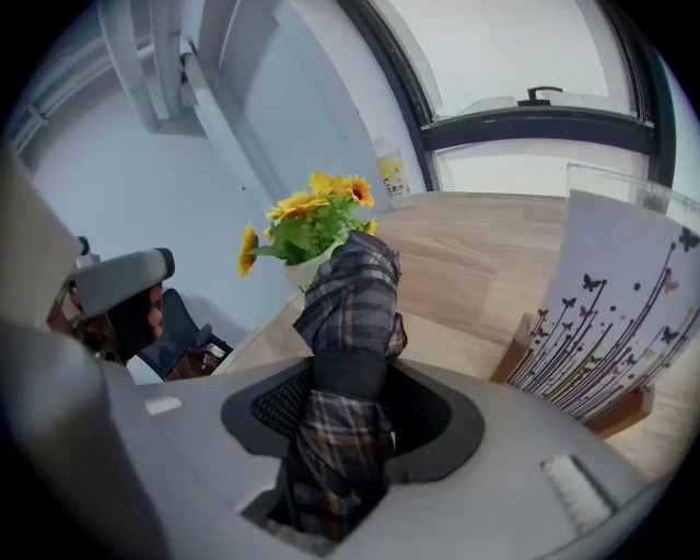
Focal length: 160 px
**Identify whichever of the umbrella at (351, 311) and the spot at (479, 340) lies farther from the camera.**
the spot at (479, 340)

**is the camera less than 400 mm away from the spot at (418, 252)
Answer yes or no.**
yes

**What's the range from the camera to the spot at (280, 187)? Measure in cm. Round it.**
approx. 96 cm

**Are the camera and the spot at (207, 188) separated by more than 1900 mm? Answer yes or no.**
no

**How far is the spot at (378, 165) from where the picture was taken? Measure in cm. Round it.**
approx. 38 cm

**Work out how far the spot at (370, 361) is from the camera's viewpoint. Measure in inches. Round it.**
approx. 3 in

